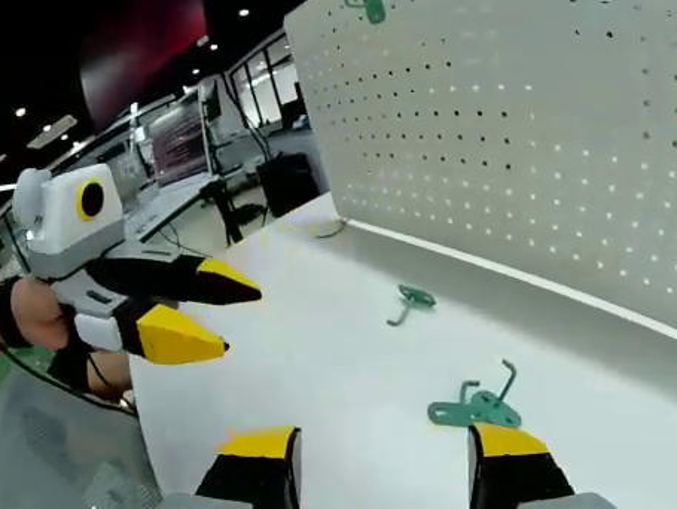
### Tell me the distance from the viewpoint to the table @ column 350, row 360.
28.3 cm

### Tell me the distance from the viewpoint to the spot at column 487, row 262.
34.6 cm

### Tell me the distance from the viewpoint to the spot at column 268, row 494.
5.8 cm

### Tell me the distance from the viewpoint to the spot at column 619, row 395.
15.2 cm

